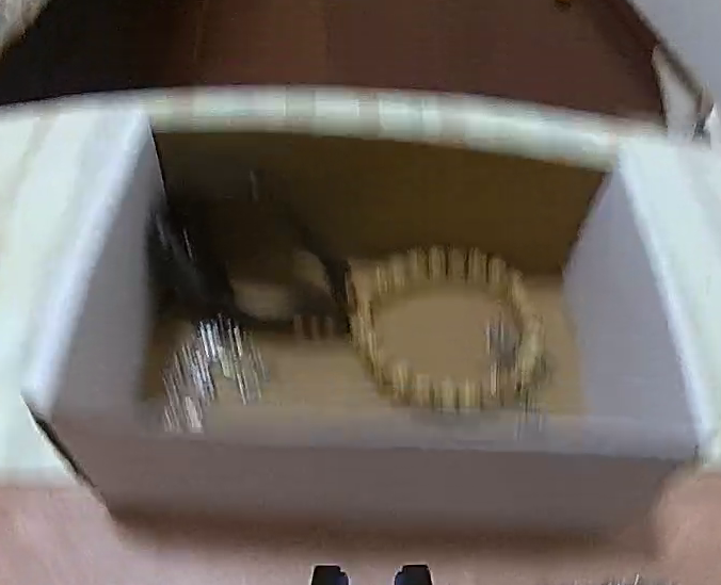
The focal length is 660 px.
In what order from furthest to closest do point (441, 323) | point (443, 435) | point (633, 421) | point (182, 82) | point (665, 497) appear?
point (182, 82), point (441, 323), point (665, 497), point (633, 421), point (443, 435)

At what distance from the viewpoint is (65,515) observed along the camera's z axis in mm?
195

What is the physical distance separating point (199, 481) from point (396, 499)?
0.06 meters

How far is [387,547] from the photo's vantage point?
19.8 centimetres

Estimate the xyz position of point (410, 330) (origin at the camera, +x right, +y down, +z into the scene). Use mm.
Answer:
(19, 15, 252)

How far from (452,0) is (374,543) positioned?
1.47 meters

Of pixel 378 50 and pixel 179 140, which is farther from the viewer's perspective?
pixel 378 50

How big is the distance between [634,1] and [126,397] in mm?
1597

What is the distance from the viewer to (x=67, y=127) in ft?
1.06

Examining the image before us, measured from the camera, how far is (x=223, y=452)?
15.9 centimetres

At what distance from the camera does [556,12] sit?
57.65 inches

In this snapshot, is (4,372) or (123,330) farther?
(4,372)

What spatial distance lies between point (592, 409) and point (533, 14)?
1.44 meters

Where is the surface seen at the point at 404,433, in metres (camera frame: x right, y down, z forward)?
(0.010, 0.033, 0.151)

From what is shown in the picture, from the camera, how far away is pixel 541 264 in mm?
271

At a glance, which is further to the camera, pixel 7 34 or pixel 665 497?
pixel 7 34

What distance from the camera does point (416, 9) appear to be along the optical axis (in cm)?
137.8

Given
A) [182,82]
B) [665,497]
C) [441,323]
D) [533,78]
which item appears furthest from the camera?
[533,78]

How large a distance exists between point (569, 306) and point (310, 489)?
145mm

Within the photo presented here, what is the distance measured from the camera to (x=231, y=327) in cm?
24.6

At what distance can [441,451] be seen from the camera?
0.16 meters

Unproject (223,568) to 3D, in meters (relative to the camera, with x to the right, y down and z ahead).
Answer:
(-0.044, 0.086, 0.189)

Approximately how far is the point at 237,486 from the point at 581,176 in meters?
0.17
